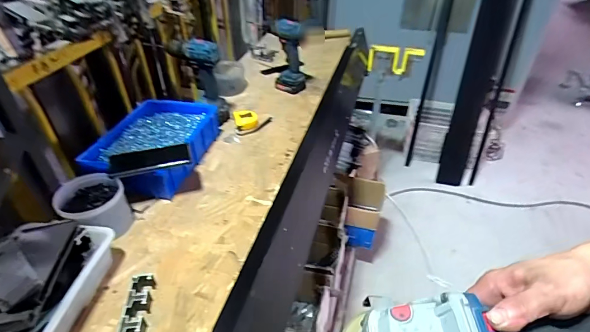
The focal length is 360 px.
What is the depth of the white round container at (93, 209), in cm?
70.9
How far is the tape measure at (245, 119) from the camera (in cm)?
102.7
